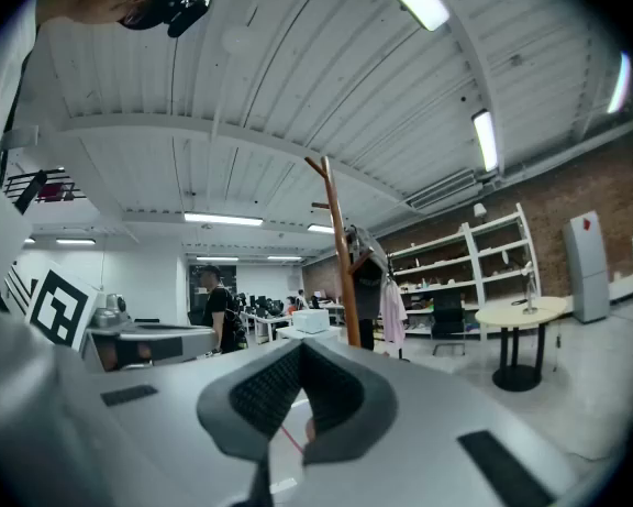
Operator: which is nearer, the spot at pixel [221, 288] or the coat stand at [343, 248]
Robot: The coat stand at [343, 248].
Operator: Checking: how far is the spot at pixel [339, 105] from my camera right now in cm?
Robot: 125cm.
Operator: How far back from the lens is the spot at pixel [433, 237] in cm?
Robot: 312cm.
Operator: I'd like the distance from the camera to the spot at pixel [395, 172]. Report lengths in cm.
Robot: 232cm.
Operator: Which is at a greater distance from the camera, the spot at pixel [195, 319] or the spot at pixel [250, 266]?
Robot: The spot at pixel [250, 266].
